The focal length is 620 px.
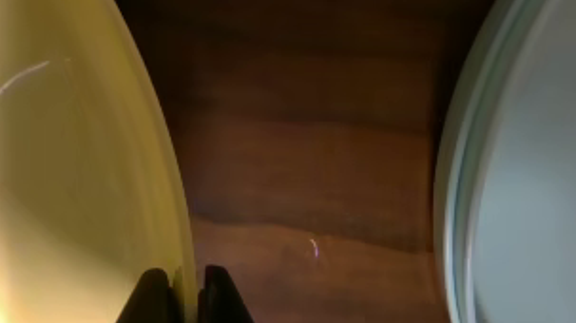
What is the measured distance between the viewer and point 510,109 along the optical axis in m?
0.158

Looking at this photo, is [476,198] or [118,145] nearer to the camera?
[118,145]

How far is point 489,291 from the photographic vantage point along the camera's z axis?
172 mm

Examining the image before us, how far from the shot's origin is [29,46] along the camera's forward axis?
0.099 meters

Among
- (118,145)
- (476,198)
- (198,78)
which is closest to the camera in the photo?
(118,145)

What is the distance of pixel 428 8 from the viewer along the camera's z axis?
150 millimetres

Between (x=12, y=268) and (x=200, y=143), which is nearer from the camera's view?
(x=12, y=268)

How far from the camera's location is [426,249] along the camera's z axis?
0.169 m

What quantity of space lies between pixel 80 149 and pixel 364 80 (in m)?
0.072

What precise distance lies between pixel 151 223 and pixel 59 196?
1.7 centimetres

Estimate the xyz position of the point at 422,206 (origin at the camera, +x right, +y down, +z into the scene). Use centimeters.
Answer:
(3.3, 1.1, 16.5)

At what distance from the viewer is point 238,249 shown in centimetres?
15.2

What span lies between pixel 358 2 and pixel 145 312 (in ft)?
0.304

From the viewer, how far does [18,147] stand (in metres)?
0.103

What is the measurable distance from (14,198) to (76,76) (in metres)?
0.025

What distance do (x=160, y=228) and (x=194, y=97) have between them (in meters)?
0.040

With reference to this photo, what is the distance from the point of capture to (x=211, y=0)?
5.22 inches

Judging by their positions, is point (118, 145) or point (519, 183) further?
point (519, 183)

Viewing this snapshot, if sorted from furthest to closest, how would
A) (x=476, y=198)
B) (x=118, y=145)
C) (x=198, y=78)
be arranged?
1. (x=476, y=198)
2. (x=198, y=78)
3. (x=118, y=145)

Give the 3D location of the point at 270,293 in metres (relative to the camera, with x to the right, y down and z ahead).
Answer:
(-0.005, 0.032, 0.158)

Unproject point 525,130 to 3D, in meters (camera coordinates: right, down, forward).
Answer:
(0.056, -0.008, 0.162)

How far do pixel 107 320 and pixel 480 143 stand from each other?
0.096 metres

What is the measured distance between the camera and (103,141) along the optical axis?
10.4 cm
